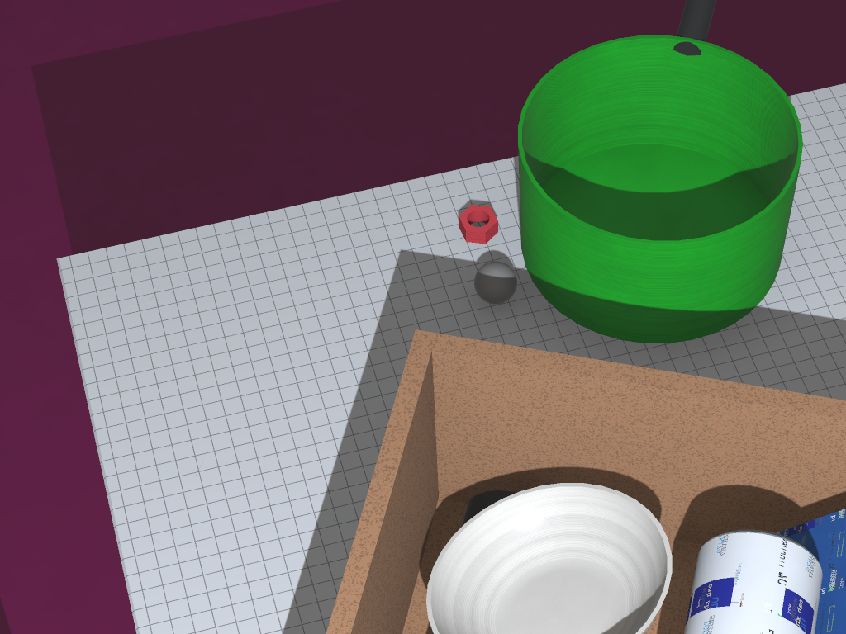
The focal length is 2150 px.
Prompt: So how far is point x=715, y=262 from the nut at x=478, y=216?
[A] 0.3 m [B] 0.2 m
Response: B

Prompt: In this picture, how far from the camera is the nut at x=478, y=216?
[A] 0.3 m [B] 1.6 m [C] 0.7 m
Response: B

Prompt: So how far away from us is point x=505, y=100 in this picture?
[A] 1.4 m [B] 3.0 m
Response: B

